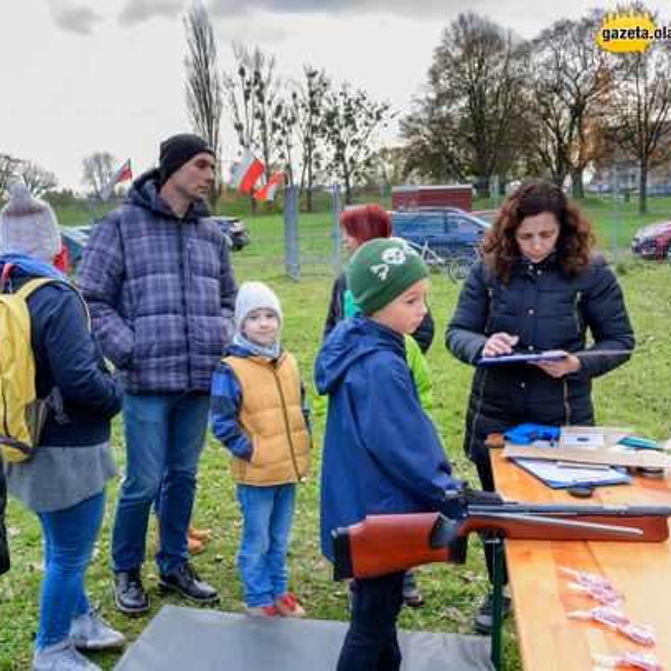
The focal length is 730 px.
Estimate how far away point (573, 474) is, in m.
2.275
